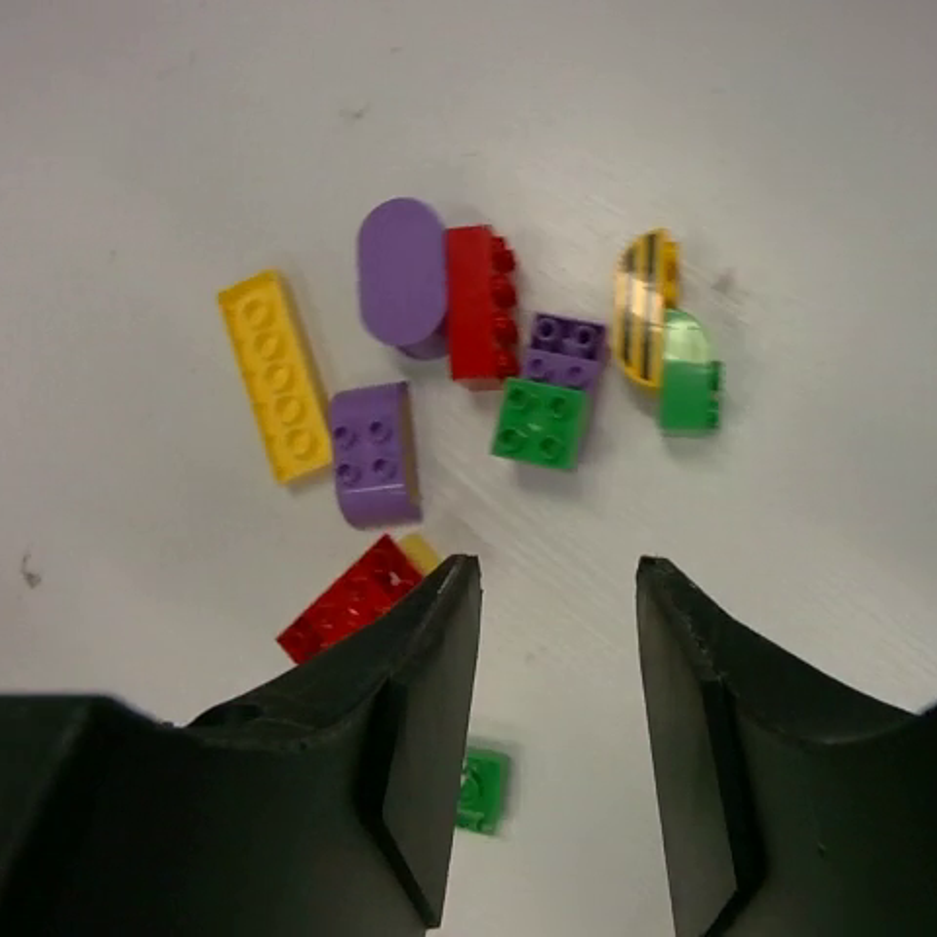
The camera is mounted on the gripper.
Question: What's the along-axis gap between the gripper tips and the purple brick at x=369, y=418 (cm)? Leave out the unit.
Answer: 14.6

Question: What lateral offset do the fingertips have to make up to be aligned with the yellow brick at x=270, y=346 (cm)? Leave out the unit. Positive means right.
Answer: -13.1

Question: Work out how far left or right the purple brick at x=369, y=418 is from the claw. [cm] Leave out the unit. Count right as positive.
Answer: -8.0

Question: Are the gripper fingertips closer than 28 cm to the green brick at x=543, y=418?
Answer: Yes.

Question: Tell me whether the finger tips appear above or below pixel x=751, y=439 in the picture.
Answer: Below.

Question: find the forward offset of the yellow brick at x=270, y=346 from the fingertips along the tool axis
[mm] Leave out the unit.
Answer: 186

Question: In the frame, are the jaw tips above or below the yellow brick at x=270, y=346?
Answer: Below.

